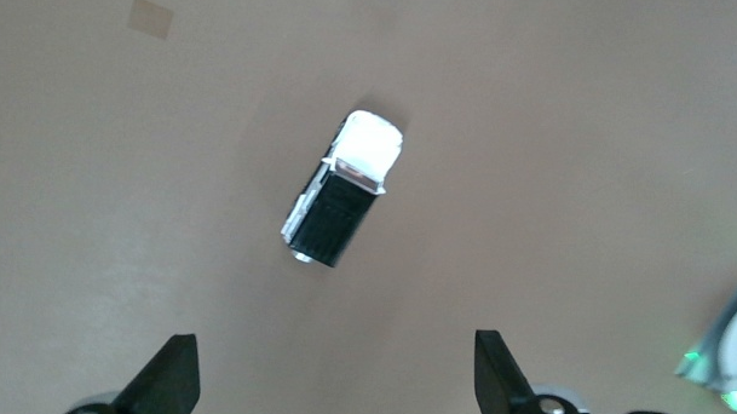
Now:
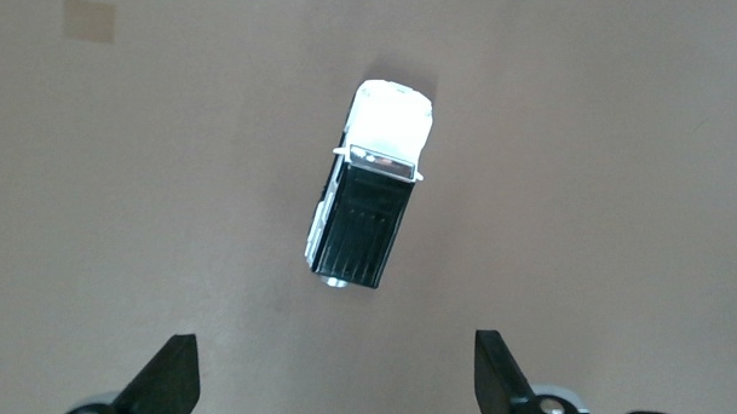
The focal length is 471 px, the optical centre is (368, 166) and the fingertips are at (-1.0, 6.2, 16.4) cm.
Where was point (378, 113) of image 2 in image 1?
[361, 137]
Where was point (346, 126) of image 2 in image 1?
[335, 142]
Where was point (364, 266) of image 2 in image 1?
[328, 249]
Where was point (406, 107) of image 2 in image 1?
[383, 137]
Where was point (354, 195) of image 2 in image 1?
[331, 196]
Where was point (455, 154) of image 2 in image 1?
[412, 177]
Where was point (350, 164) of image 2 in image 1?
[333, 172]
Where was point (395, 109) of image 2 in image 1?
[374, 137]
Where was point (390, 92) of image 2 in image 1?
[373, 124]
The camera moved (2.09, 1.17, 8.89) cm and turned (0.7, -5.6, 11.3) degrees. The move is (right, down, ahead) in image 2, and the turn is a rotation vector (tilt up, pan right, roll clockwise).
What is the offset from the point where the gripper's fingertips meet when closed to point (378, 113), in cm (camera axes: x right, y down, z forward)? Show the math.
Match in image 1: (361, 137)
Lens distortion: small
Corrected for the turn = (361, 137) rotated by (-0.7, 5.6, -11.3) degrees = (402, 140)
Parallax in y = 140 − 113 = 27 px
Pixels from centre = 140 − 166 = -26 px
Depth = (focal length × move down − pixels from centre × move ahead) / parallax = (471 × 1.17 − (-26) × 8.89) / 27 = (551.07 − (-231.14)) / 27 = 782.21 / 27 = 29.0 cm
Right of the camera = (x − centre x) × depth / focal length = (378 − 368) × 29.0 / 471 = 0.6 cm
Down from the camera = (y − centre y) × depth / focal length = (113 − 166) × 29.0 / 471 = -3.3 cm
Offset = (right, down, depth) − fingertips = (0.6, -3.3, 29.0) − (-1.0, 6.2, 16.4) = (1.6, -9.5, 12.6) cm
Is that point where the fingertips would close? no
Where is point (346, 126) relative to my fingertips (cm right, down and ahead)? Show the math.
Match in image 1: (335, 142)
Lens distortion: small
Corrected for the turn = (335, 142) rotated by (-0.7, 5.6, -11.3) degrees = (377, 150)
Parallax in x = 377 − 346 = 31 px
Pixels from centre = 377 − 368 = 9 px
Depth = (focal length × move right − pixels from centre × move ahead) / parallax = (471 × 2.09 − 9 × 8.89) / 31 = (984.39 − 80.01) / 31 = 904.38 / 31 = 29.2 cm
Right of the camera = (x − centre x) × depth / focal length = (346 − 368) × 29.2 / 471 = -1.4 cm
Down from the camera = (y − centre y) × depth / focal length = (126 − 166) × 29.2 / 471 = -2.5 cm
Offset = (right, down, depth) − fingertips = (-1.4, -2.5, 29.2) − (-1.0, 6.2, 16.4) = (-0.4, -8.7, 12.8) cm
Is that point where the fingertips would close? no
